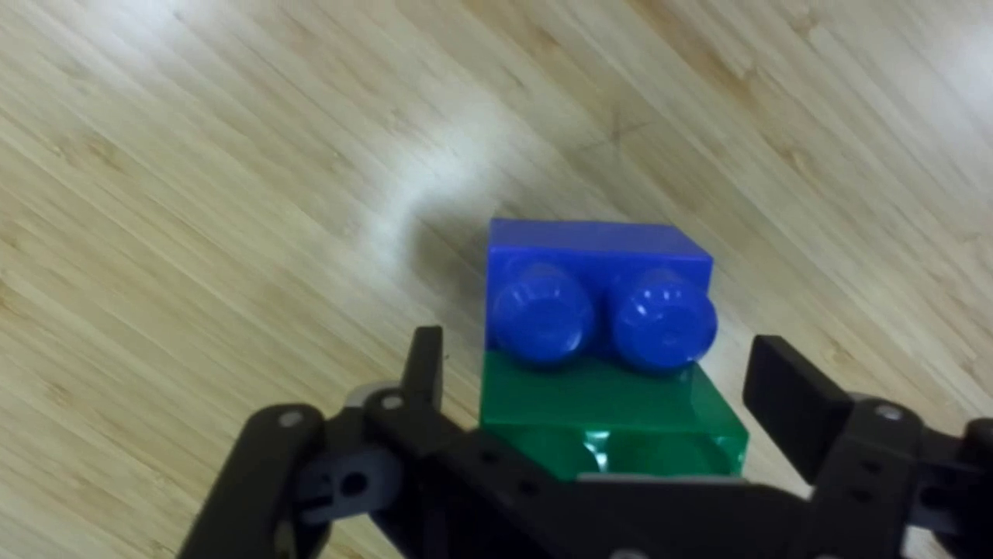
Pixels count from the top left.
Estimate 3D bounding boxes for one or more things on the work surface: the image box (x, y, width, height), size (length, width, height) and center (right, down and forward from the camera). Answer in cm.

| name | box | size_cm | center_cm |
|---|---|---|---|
| blue toy brick | [486, 219, 231, 153] | [5.6, 2.7, 6.3] | [2.6, -0.1, 16.1] |

